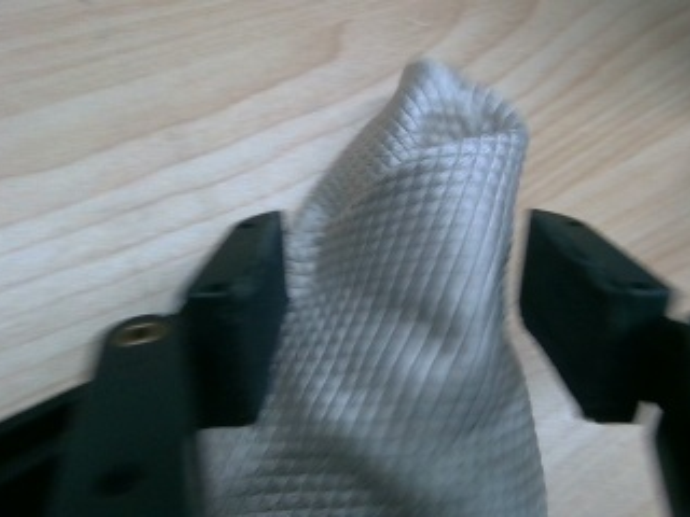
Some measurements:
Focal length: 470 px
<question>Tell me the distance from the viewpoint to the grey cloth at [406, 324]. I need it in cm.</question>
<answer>8.6 centimeters.</answer>
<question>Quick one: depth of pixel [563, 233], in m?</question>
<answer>0.087 meters.</answer>
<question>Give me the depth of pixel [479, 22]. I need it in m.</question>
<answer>0.161 meters.</answer>
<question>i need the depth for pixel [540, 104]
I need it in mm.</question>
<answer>151 millimeters.</answer>
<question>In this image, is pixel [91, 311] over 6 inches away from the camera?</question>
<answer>No.</answer>
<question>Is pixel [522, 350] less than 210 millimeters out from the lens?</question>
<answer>Yes.</answer>
